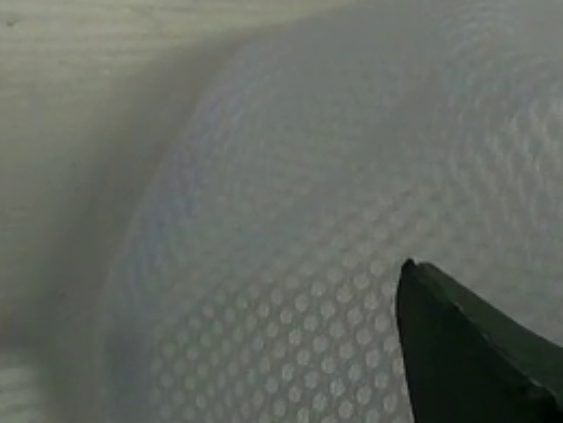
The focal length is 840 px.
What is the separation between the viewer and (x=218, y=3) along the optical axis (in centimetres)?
22.0

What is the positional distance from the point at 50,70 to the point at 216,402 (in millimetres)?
87

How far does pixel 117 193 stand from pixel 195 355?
0.051 meters

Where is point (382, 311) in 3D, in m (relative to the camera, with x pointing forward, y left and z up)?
(0.163, -0.019, -0.019)

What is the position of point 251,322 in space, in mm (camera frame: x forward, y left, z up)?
(175, 6, -22)

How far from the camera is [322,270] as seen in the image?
171 millimetres

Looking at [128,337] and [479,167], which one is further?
[128,337]

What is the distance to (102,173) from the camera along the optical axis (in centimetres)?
20.8

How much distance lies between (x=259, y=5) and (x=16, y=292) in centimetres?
9.8

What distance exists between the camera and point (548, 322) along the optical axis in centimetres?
15.4

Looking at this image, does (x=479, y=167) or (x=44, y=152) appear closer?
(x=479, y=167)

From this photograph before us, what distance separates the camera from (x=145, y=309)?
194 millimetres

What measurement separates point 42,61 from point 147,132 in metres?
0.032

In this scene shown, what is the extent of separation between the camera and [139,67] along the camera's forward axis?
0.210m

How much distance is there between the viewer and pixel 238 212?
0.190 m

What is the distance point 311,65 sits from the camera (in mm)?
207

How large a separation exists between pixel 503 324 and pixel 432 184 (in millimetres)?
60

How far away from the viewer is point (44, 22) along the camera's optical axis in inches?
7.77

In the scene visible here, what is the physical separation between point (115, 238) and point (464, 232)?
91 millimetres

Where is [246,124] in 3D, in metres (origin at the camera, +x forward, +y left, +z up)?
(0.205, 0.009, 0.022)
